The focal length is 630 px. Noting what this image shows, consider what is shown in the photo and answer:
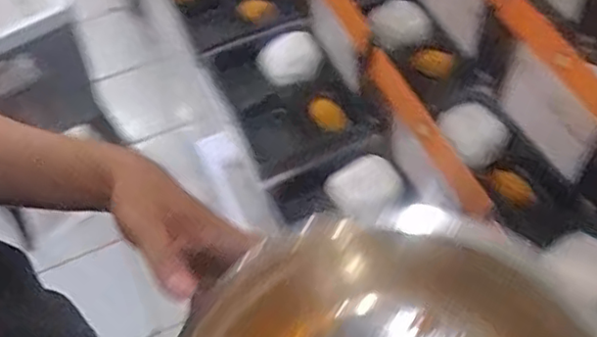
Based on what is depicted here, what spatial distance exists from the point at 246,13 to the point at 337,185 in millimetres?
349

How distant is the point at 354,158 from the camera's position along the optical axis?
0.84 meters

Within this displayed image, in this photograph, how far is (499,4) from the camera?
0.78 metres

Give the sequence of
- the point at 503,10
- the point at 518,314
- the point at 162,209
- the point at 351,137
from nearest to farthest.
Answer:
1. the point at 518,314
2. the point at 162,209
3. the point at 503,10
4. the point at 351,137

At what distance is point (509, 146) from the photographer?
2.720ft

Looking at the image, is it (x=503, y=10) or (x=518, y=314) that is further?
(x=503, y=10)

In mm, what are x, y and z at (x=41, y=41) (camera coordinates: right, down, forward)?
(-519, -256, 1277)

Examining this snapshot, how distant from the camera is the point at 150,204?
1.363 ft

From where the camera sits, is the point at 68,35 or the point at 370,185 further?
the point at 68,35

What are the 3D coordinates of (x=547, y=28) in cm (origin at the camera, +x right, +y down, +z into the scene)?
(28.1, -15.7, 71.3)

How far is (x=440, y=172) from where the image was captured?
0.79 meters

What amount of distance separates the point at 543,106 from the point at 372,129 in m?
0.22

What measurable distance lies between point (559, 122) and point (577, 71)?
8.2cm

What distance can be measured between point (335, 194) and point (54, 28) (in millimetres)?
754

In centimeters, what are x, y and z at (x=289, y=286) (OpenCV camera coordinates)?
(-0.6, 7.3, 39.2)

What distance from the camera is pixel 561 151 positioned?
760mm

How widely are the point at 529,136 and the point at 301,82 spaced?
1.062ft

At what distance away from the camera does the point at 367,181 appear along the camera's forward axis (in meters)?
0.82

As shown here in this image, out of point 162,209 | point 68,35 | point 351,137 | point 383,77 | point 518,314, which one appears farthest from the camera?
point 68,35

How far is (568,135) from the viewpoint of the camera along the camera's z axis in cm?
74.1

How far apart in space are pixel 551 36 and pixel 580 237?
9.34 inches

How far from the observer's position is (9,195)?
483 millimetres

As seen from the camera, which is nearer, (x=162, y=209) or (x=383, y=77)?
(x=162, y=209)
